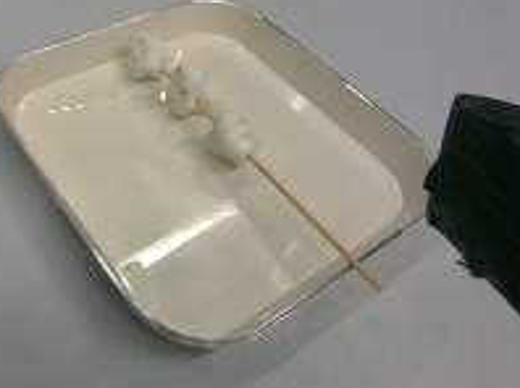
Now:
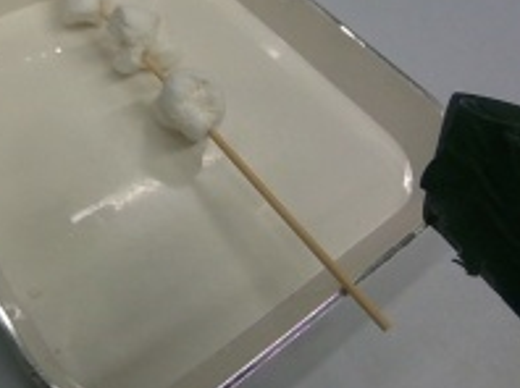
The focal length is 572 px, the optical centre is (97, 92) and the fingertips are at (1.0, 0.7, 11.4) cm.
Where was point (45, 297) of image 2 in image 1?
[136, 272]
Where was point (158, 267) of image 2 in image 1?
[214, 253]
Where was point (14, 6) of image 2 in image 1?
[94, 64]
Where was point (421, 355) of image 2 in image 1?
[409, 320]
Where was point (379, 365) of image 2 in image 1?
[378, 326]
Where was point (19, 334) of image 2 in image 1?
[129, 286]
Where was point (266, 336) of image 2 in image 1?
[297, 297]
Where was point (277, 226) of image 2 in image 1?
[302, 225]
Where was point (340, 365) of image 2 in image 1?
[349, 326]
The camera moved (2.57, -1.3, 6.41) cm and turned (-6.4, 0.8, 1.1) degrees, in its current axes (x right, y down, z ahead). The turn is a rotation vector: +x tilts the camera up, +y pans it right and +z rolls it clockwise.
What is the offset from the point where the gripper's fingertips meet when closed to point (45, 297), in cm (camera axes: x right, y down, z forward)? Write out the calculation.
In image 1: (136, 272)
Lens distortion: small
With the camera's turn undone = (136, 272) rotated by (6.4, -0.8, -1.1) degrees = (130, 203)
Disparity in y = 203 - 297 = -94 px
Pixels from centre = 203 - 92 = 111 px
Depth = (focal length * move down - pixels from centre * move ahead) / disparity = (572 * (-1.3) - 111 * 6.41) / (-94) = (-743.6 - 711.51) / (-94) = -1455.11 / (-94) = 15.5 cm
Right of the camera = (x - centre x) * depth / focal length = (45 - 97) * 15.5 / 572 = -1.4 cm
Down from the camera = (y - centre y) * depth / focal length = (297 - 92) * 15.5 / 572 = 5.6 cm
From the fingertips = (right, down, depth) - fingertips = (-1.4, 5.6, 15.5) - (1.0, 0.7, 11.4) = (-2.4, 4.9, 4.1) cm
Would closing now pinch that exact spot? no
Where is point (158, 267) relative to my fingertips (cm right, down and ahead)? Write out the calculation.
In image 1: (214, 253)
Lens distortion: small
With the camera's turn undone = (214, 253) rotated by (6.4, -0.8, -1.1) degrees = (205, 183)
Disparity in y = 183 - 267 = -84 px
Pixels from centre = 183 - 92 = 91 px
Depth = (focal length * move down - pixels from centre * move ahead) / disparity = (572 * (-1.3) - 91 * 6.41) / (-84) = (-743.6 - 583.31) / (-84) = -1326.91 / (-84) = 15.8 cm
Right of the camera = (x - centre x) * depth / focal length = (158 - 97) * 15.8 / 572 = 1.7 cm
Down from the camera = (y - centre y) * depth / focal length = (267 - 92) * 15.8 / 572 = 4.8 cm
From the fingertips = (right, down, depth) - fingertips = (1.7, 4.8, 15.8) - (1.0, 0.7, 11.4) = (0.7, 4.1, 4.4) cm
Would closing now pinch that exact spot? no
